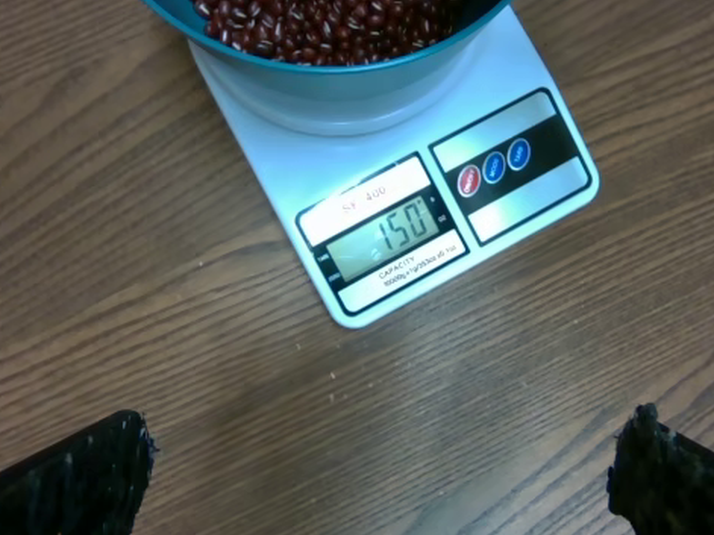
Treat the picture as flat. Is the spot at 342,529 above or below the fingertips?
below

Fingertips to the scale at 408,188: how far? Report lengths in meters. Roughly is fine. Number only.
0.16

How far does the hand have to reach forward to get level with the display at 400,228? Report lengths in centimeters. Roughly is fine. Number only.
15

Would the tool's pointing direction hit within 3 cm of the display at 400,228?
yes

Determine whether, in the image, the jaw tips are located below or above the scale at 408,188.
below

